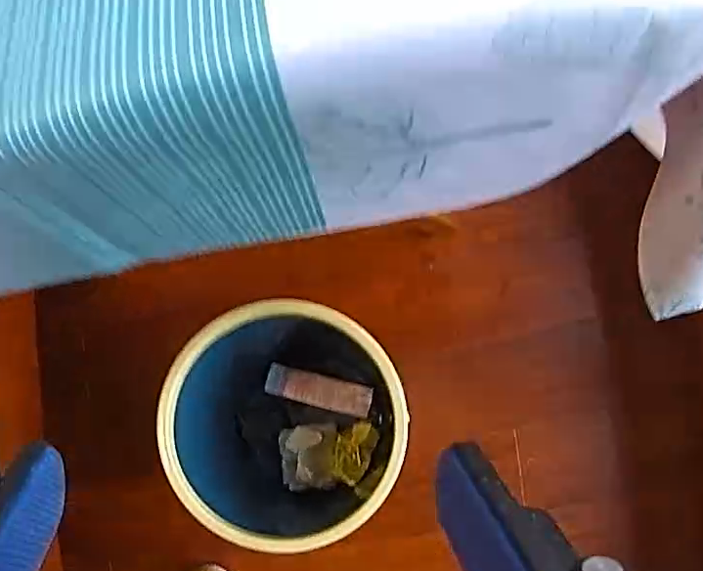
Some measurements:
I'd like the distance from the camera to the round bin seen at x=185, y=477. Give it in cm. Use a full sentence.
The distance from the camera to the round bin seen at x=185, y=477 comes out to 54.7 cm.
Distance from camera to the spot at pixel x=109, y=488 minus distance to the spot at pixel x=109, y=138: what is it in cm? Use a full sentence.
Relative to the spot at pixel x=109, y=138, the spot at pixel x=109, y=488 is further back by 60.4 cm.
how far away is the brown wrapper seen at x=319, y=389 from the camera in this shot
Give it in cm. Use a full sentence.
Along the camera's viewing axis, the brown wrapper seen at x=319, y=389 is 74.1 cm out.
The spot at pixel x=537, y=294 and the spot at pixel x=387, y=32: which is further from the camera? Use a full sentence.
Between the spot at pixel x=387, y=32 and the spot at pixel x=537, y=294, the one that lies farther from the camera is the spot at pixel x=537, y=294.
